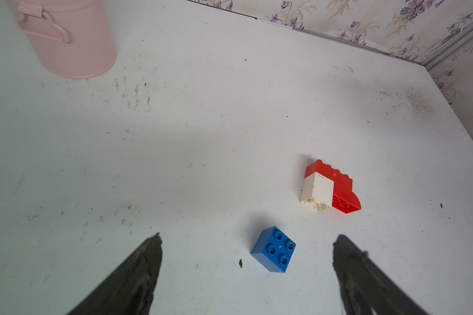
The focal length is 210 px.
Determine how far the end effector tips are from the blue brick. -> approx. 16.0 centimetres
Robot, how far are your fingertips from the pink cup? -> approx. 28.7 centimetres
